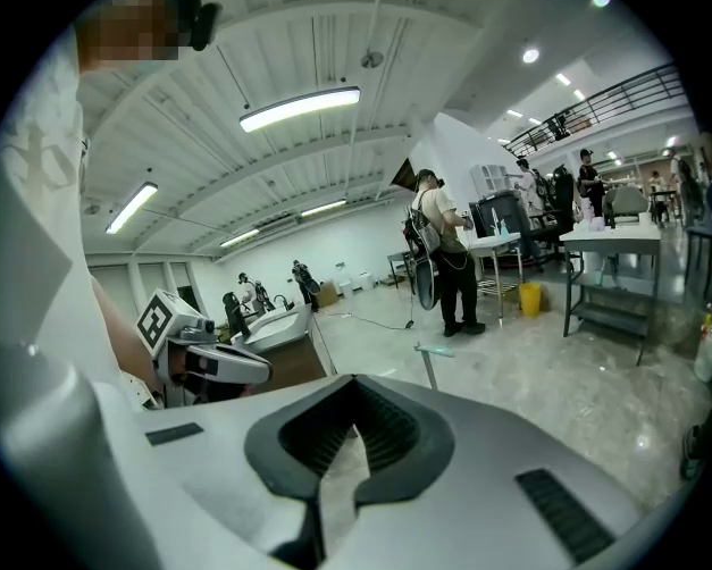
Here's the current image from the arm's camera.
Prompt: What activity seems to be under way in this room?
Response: People wearing backpack-like gear seem to be working at tables, perhaps recording tasks with hand-held grippers.

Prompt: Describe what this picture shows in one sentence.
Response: A fisheye view over a gripper's dark ribbed jaws shows a large, bright indoor workspace with a shiny floor, tables and several people standing around, some wearing backpacks.

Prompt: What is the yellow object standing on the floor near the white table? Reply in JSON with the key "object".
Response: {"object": "bucket"}

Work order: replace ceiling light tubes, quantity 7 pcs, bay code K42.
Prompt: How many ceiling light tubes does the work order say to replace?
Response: The work order says to replace 7 pcs.

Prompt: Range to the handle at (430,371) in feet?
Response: It's roughly 1.5 ft from the lens.

